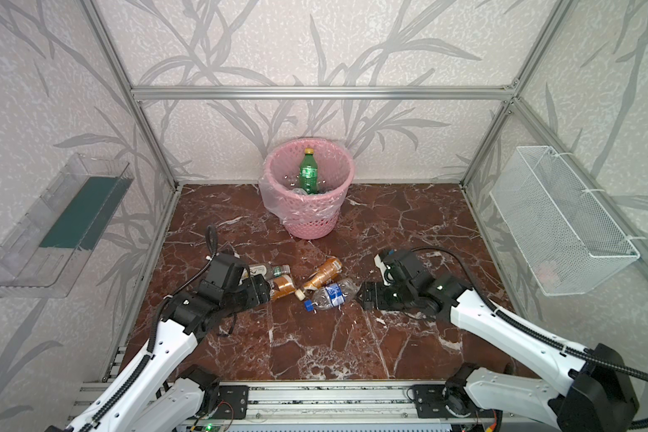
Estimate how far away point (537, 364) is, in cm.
45.3
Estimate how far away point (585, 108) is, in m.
0.760
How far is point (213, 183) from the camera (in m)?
1.253
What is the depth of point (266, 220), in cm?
112.2
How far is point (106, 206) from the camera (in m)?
0.679
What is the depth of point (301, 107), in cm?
103.9
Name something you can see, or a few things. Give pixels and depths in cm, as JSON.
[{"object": "horizontal aluminium frame bar", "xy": [481, 92], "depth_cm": 96.1}, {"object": "white wire mesh basket", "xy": [567, 250], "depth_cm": 78.2}, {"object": "Nescafe brown bottle", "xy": [327, 272], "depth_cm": 93.0}]
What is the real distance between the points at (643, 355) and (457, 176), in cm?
78.8
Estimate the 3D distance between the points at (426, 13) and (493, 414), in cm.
102.4
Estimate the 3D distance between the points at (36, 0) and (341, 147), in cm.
80.1
